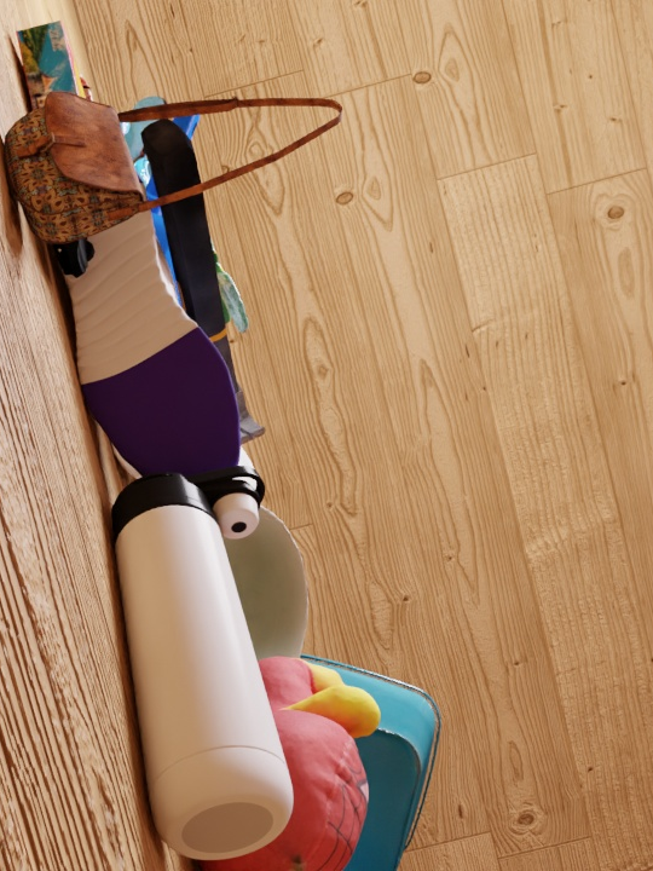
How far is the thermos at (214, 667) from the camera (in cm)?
60.6
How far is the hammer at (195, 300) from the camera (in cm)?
83.4
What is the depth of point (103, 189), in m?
0.61
